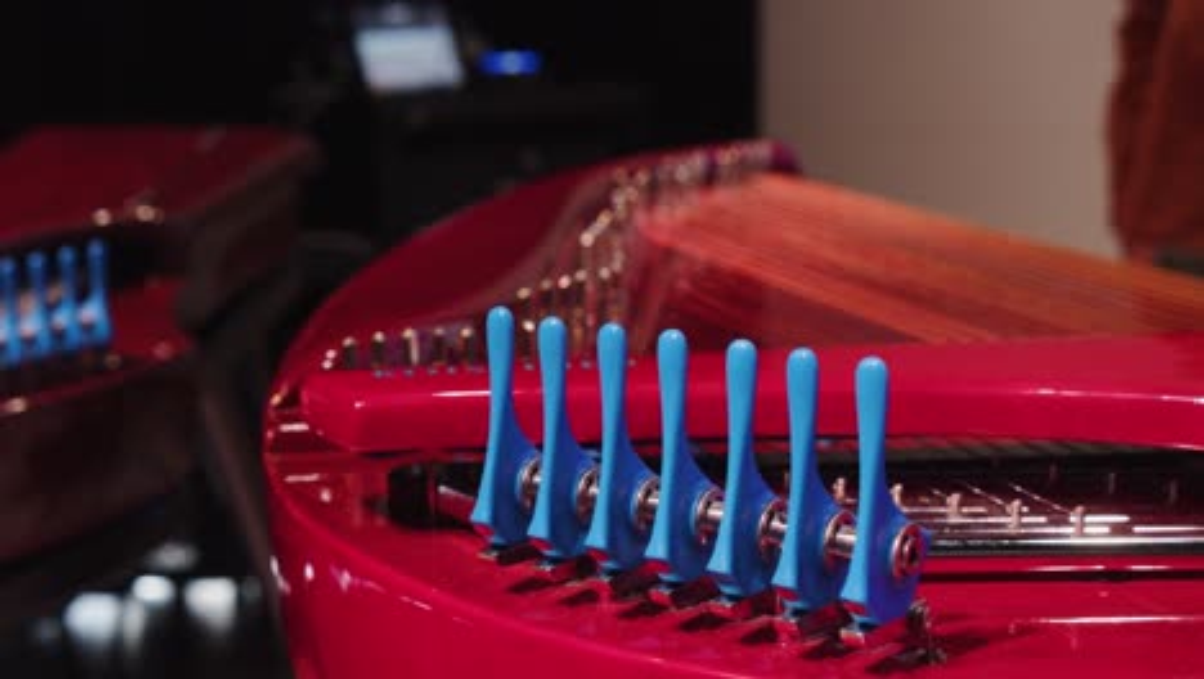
Question: Checking: how far is the row of blue toggles seen at 693,489 from the spot at 438,471? Report lengths in inches.
Answer: Around 5.2 in, point to point.

Question: Checking: how far is the spot at 1066,415 from the blue toggle lever seen at 878,518? Report lengths in inches.
Answer: Around 6.0 in, point to point.

Question: Checking: how far is the spot at 935,374 from the spot at 742,482? Report lengths in inches.
Answer: Around 5.7 in, point to point.

Question: The blue toggle lever seen at 878,518 — depth? Report lengths in inches.
Answer: About 33.8 in from the camera.

Question: please estimate depth for the row of blue toggles seen at 693,489
Report lengths in inches.
Answer: 35.7 in from the camera.

Question: Range to the spot at 438,471? Report lengths in inches.
Answer: I'd say 39.6 in.

